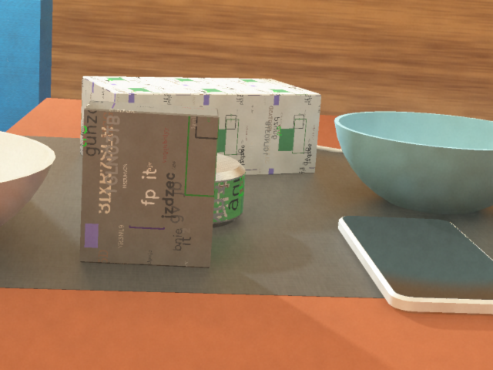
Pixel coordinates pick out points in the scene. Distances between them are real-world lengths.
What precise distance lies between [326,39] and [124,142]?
703mm

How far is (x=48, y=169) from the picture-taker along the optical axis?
507 millimetres

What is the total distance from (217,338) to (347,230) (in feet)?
0.593

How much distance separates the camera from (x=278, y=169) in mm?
755

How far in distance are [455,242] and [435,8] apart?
0.649 meters

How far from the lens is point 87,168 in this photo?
0.497m

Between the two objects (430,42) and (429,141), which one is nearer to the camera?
(429,141)

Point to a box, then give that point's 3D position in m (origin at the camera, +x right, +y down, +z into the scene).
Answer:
(148, 184), at (-0.052, 0.000, 0.501)

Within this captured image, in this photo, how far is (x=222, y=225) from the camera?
0.597m

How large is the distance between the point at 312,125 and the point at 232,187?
18.4cm

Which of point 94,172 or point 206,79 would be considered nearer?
point 94,172

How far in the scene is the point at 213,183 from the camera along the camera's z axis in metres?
0.503

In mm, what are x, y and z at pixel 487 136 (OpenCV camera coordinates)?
(186, -37, 740)

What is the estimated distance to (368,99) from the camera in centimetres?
118.1

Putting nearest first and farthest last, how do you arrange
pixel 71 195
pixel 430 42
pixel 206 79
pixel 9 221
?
1. pixel 9 221
2. pixel 71 195
3. pixel 206 79
4. pixel 430 42

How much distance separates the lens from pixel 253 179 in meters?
0.734

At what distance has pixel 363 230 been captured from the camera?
579 mm

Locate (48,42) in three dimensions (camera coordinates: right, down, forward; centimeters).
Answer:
(-63.9, -46.0, 309.2)
